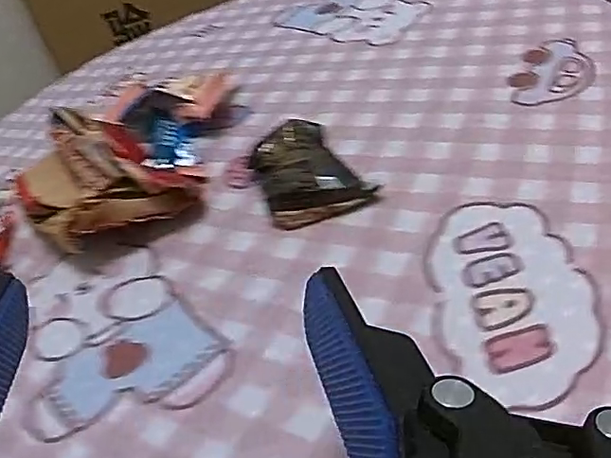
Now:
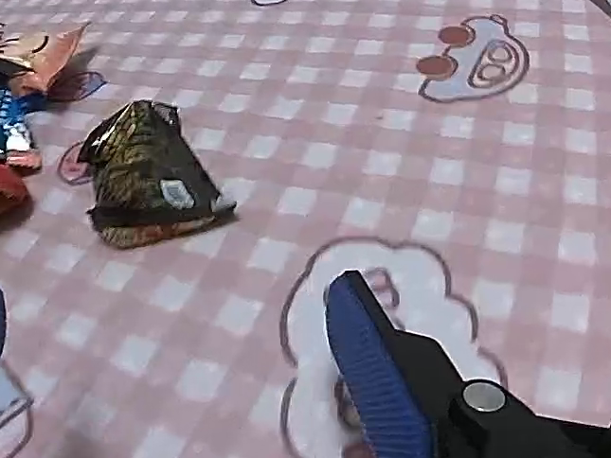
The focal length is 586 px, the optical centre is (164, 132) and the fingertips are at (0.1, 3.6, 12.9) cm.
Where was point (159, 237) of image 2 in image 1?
[322, 216]
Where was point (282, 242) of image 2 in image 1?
[418, 212]
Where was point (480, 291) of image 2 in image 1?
[571, 231]
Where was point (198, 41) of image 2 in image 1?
[327, 76]
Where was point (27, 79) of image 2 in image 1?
[188, 109]
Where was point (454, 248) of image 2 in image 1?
[548, 204]
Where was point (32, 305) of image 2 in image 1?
[220, 277]
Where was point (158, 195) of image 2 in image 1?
[318, 185]
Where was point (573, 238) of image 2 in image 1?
out of view
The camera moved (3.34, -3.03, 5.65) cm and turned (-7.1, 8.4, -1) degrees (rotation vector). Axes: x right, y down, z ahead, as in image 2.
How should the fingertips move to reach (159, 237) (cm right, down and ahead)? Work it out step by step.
In image 1: (322, 216)
Lens distortion: small
With the camera's turn undone = (322, 216) rotated by (7.1, -8.4, 1) degrees = (231, 143)
Parallax in y = 143 - 237 = -94 px
Pixels from centre = 143 - 132 = 11 px
Depth = (focal length · move down - pixels from centre · move ahead) / parallax = (586 · (-3.03) - 11 · 5.65) / (-94) = (-1775.58 - 62.15) / (-94) = -1837.73 / (-94) = 19.6 cm
Right of the camera = (x - centre x) · depth / focal length = (159 - 164) · 19.6 / 586 = -0.2 cm
Down from the camera = (y - centre y) · depth / focal length = (237 - 132) · 19.6 / 586 = 3.5 cm
Offset = (right, down, depth) - fingertips = (-0.2, 3.5, 19.6) - (0.1, 3.6, 12.9) = (-0.3, -0.1, 6.7) cm
Would the fingertips close on that exact spot? no
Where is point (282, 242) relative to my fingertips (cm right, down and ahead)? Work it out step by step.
In image 1: (418, 212)
Lens distortion: significant, but it mostly cancels in the depth
With the camera's turn undone = (418, 212) rotated by (7.1, -8.4, 1) degrees = (319, 140)
Parallax in y = 140 - 242 = -102 px
Pixels from centre = 140 - 132 = 8 px
Depth = (focal length · move down - pixels from centre · move ahead) / parallax = (586 · (-3.03) - 8 · 5.65) / (-102) = (-1775.58 - 45.2) / (-102) = -1820.78 / (-102) = 17.9 cm
Right of the camera ≈ 3.7 cm
Down from the camera ≈ 3.5 cm
Offset = (right, down, depth) - fingertips = (3.7, 3.5, 17.9) - (0.1, 3.6, 12.9) = (3.6, -0.1, 5.0) cm
Would the fingertips close on that exact spot? no
